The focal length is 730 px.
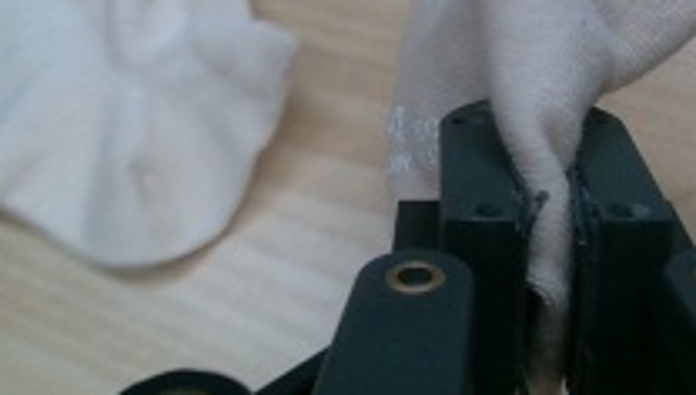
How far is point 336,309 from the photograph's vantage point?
16.5 cm

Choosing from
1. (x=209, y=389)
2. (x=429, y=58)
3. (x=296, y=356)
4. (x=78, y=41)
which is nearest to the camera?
(x=209, y=389)

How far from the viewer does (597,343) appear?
0.07 meters

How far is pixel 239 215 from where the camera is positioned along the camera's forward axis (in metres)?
0.18

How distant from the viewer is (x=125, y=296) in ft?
0.58

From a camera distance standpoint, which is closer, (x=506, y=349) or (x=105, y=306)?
(x=506, y=349)

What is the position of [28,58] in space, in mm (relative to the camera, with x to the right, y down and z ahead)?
(-88, -39, 217)

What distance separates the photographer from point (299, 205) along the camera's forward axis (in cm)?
18.0

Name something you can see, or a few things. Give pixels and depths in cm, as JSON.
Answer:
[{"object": "pale pink ankle sock", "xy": [11, 98], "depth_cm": 20.8}]

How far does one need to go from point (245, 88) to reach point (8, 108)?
0.07 metres

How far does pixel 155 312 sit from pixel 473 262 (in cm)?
11.5

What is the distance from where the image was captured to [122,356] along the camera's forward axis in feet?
0.56

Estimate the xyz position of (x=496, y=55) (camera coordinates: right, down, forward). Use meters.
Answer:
(0.019, -0.018, 0.089)

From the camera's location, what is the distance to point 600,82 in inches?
3.51

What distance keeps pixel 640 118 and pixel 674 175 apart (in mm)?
18

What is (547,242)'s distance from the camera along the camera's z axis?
0.08 meters

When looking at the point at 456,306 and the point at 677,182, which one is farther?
the point at 677,182

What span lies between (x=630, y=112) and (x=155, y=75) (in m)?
0.12
